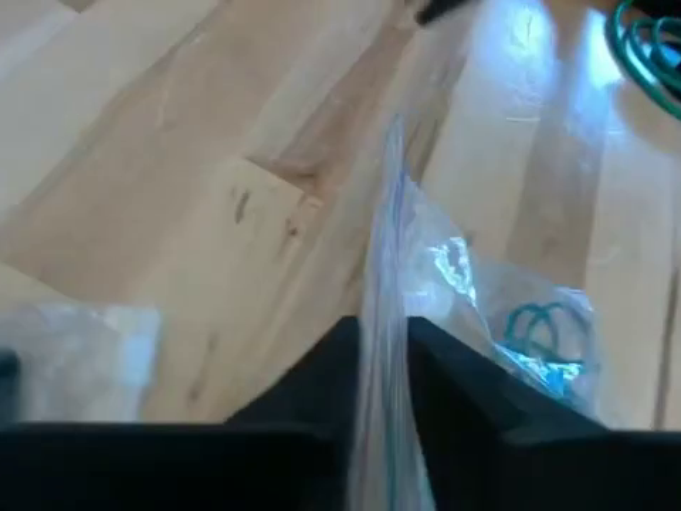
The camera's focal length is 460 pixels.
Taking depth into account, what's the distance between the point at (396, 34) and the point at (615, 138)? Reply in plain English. The distance is about 14.9 centimetres.
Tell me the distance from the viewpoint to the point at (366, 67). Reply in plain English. Around 24.3 centimetres.
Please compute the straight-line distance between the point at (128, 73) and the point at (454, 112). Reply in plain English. approx 16.2 centimetres
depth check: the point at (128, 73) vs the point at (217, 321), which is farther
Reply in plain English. The point at (128, 73) lies farther out.
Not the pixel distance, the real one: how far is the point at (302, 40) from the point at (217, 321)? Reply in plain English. Best guess: 15.4 centimetres.
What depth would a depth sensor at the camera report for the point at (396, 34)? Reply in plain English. It's about 26.0 centimetres away.
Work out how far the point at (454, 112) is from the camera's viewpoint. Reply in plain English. Depth: 24.9 centimetres.
